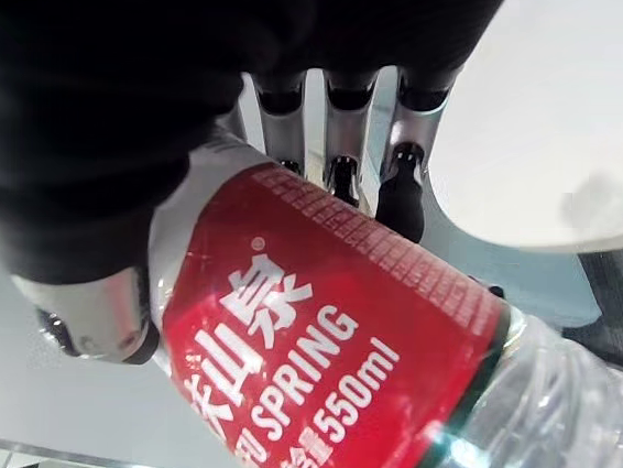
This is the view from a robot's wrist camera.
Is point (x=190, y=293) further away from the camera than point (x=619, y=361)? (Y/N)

N

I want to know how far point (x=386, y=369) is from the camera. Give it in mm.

approx. 60 millimeters

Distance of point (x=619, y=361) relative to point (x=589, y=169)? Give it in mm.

approx. 699 millimeters

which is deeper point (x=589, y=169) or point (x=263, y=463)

point (x=589, y=169)

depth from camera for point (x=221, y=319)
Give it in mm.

approx. 68 millimeters

